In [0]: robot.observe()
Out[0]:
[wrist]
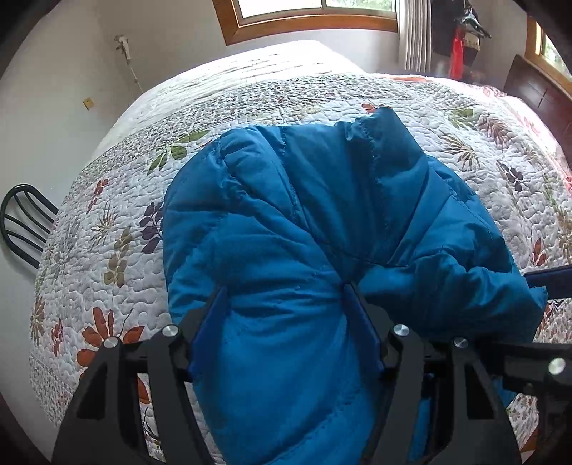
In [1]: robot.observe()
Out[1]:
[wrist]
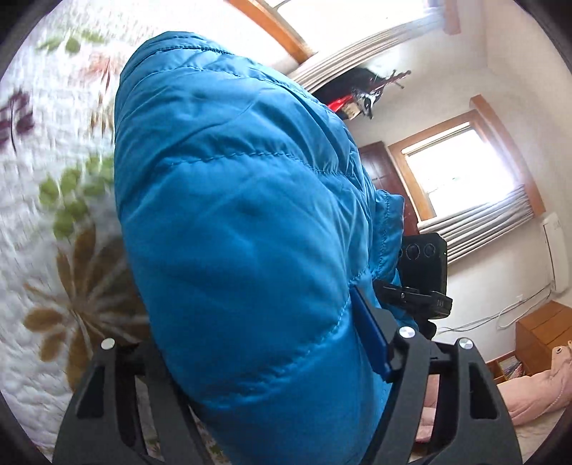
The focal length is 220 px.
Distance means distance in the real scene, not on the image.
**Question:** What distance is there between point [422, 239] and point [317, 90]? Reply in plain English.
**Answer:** Somewhere around 2.206 m.

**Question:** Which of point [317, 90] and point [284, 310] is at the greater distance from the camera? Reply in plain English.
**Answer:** The farther one is point [317, 90].

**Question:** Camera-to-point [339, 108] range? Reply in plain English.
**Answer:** I'd estimate 1.988 m.

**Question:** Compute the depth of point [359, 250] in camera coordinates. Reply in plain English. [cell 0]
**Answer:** Roughly 0.118 m from the viewpoint.

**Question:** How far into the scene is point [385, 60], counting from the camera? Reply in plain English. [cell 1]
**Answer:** Its depth is about 1.511 m.

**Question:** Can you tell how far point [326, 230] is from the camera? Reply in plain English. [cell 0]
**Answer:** Depth: 0.124 m.

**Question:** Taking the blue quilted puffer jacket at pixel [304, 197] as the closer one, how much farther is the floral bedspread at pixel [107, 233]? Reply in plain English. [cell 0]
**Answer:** About 0.140 m further away.

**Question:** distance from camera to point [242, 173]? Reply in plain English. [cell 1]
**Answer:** Roughly 0.069 m from the viewpoint.

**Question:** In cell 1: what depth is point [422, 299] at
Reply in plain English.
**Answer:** About 0.160 m from the camera.

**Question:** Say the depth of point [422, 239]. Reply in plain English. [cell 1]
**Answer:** It's 0.204 m away.

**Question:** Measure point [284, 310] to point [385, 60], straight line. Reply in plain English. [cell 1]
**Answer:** The distance is about 2.484 m.

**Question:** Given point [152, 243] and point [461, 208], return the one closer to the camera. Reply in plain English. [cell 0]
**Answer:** Looks like point [461, 208].

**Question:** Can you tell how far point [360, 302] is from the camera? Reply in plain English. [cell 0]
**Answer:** 0.094 m or so.

